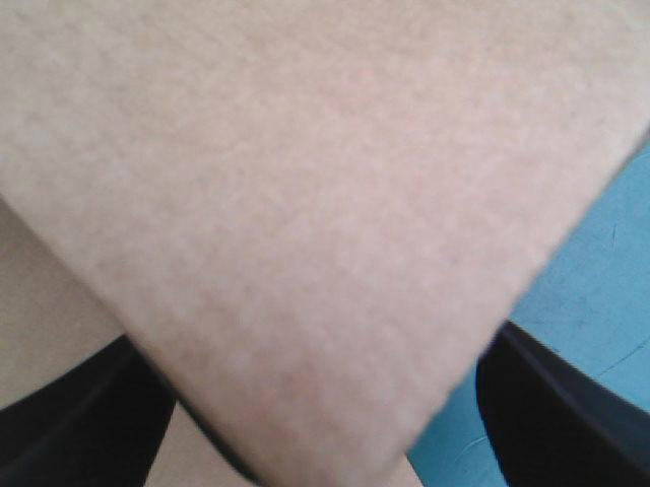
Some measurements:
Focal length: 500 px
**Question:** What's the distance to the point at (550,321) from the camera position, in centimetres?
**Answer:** 24.1 cm

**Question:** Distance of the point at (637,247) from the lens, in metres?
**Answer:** 0.240 m

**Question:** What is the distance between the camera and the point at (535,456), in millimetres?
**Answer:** 94 mm

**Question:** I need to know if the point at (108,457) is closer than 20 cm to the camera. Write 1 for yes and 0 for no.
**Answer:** 1

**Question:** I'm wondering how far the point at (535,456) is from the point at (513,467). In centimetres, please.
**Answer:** 1.1 cm

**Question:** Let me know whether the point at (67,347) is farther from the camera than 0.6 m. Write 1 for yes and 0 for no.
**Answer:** 0

